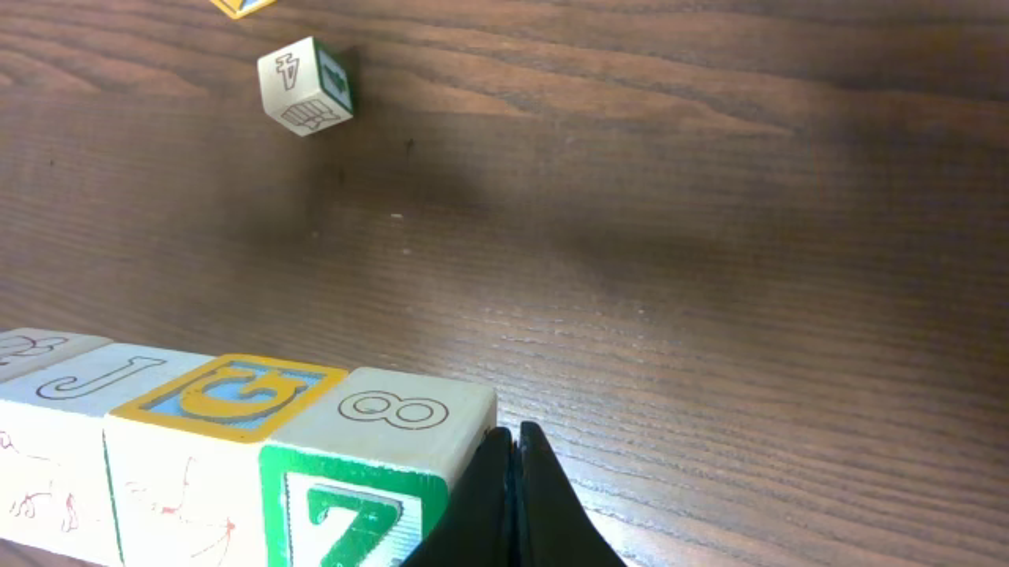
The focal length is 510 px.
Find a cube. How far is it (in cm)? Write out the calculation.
Position in the image: (303, 76)
Opposite edges: (264, 103), (344, 71)
Apparent size = √((344 − 264)² + (103 − 71)²) = 86 px
True size ≈ 4.1 cm
Depth = focal length × true size / apparent size = 510 × 4.1 / 86 = 24.3 cm
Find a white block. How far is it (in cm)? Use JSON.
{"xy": [57, 400], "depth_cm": 9.2}
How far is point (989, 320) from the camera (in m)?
0.174
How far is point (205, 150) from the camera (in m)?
0.273
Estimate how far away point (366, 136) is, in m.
0.248
